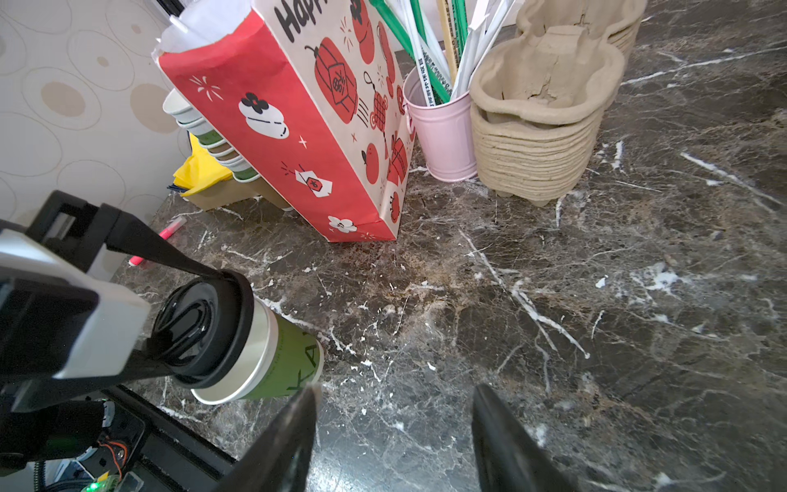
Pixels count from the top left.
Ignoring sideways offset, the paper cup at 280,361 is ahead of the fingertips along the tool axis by 11.7 centimeters.
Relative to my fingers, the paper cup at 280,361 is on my left.
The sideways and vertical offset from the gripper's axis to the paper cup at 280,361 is 10.4 centimeters left and 11.3 centimeters down.
